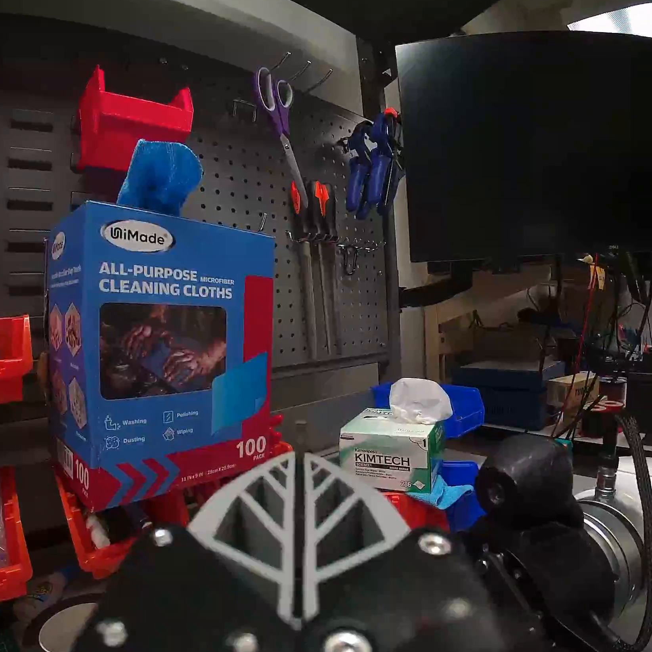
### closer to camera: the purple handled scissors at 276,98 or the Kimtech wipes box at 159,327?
The Kimtech wipes box.

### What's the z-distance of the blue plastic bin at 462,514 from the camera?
44.7 centimeters.

